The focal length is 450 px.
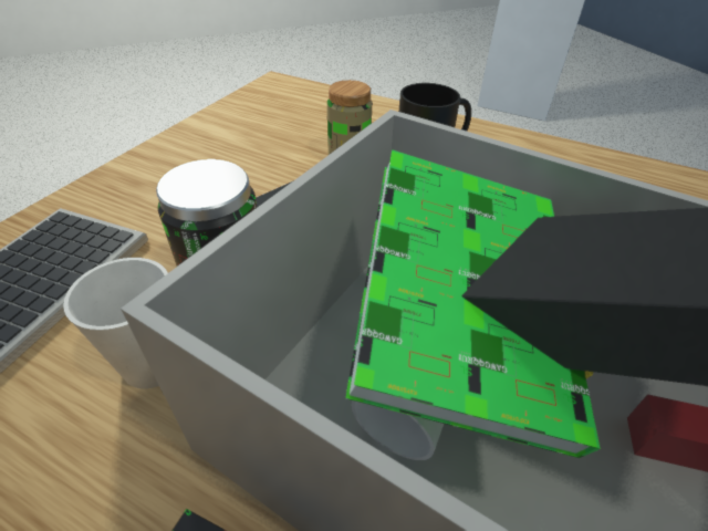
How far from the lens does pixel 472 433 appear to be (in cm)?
37.3

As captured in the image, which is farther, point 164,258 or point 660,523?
point 164,258

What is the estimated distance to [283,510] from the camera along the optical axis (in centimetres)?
31.0

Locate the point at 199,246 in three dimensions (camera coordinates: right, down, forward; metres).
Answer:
(-0.138, -0.017, 0.407)

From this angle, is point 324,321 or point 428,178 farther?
point 324,321

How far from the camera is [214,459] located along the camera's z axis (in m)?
0.337

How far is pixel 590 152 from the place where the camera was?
0.724 metres

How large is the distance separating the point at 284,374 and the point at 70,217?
348mm

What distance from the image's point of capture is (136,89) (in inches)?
95.32

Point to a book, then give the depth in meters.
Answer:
(445, 332), 0.259 meters

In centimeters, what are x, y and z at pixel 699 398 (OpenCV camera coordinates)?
(30.6, 11.8, 40.1)

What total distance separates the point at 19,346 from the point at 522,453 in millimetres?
452

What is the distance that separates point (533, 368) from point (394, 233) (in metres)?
0.117

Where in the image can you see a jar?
(347, 112)

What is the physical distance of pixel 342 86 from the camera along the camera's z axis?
2.003ft

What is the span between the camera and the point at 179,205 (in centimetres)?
38.7

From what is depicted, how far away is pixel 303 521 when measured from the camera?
0.297 meters

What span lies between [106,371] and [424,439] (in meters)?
0.288

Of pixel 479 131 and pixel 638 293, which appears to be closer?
pixel 638 293
